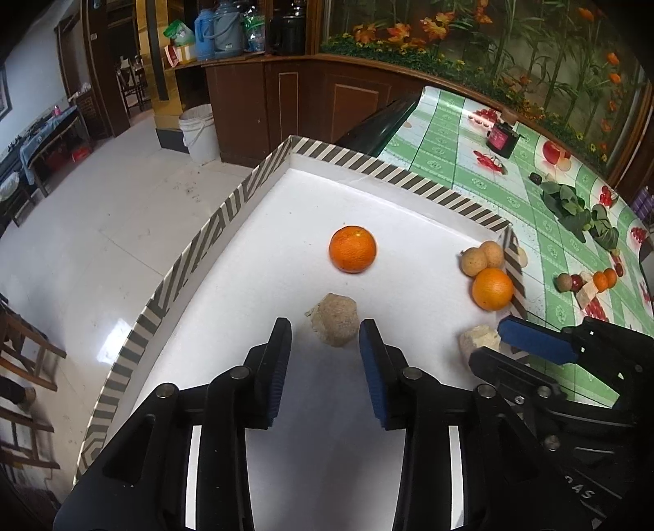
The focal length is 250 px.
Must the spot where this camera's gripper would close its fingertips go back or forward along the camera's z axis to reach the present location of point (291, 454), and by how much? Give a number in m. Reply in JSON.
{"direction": "back", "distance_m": 0.022}

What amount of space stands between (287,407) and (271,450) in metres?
0.028

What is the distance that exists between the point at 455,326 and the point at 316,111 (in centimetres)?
137.9

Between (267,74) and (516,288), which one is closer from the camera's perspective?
(516,288)

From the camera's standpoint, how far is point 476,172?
0.302 metres

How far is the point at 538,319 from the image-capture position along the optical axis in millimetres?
173

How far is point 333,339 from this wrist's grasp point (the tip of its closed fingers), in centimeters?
1.2

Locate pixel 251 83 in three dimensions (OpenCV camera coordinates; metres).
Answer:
(-0.372, -0.950, 1.008)

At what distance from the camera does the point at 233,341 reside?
0.140 m

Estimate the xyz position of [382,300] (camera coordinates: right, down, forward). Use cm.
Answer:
(4.0, 2.3, 16.8)

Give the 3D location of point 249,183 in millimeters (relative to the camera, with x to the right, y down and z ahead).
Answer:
(-54, -60, 170)

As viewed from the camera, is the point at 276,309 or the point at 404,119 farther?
the point at 404,119

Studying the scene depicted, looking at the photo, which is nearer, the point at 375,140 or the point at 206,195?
the point at 375,140

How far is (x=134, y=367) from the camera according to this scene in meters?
0.100

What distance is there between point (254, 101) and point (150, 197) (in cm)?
92.5

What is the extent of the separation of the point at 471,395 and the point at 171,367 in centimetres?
15.3

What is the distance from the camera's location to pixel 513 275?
0.538ft

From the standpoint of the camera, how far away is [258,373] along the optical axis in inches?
3.18

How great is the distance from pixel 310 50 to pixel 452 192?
4.128 ft

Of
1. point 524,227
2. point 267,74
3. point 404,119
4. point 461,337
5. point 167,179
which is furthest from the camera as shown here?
point 167,179

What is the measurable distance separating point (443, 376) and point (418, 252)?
100mm

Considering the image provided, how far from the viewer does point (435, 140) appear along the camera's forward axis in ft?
1.137

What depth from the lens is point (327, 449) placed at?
0.112m

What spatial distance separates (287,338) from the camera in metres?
0.110

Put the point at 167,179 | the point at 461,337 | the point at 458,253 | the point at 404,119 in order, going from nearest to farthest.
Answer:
the point at 461,337 → the point at 458,253 → the point at 404,119 → the point at 167,179

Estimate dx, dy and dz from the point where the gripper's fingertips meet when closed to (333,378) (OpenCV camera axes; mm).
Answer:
(6, 30, 6)

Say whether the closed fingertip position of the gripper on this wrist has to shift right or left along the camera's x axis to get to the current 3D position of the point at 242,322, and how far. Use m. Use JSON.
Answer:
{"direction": "left", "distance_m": 0.050}
